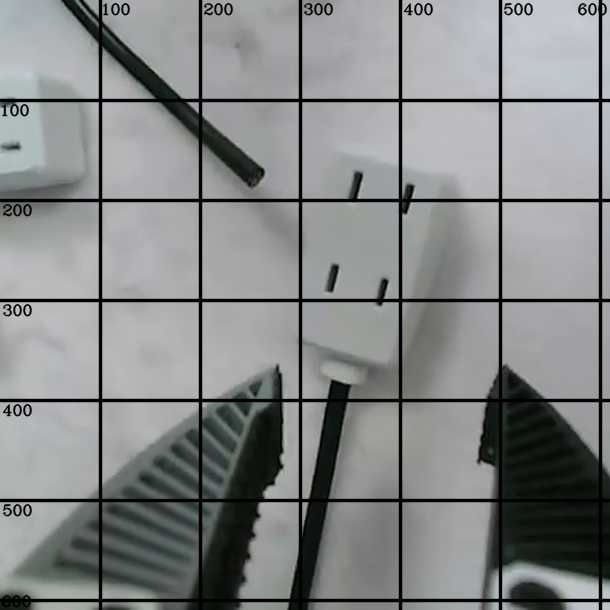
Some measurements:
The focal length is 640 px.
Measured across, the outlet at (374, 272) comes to 3.0 centimetres.
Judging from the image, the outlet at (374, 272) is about 4.5 centimetres long.
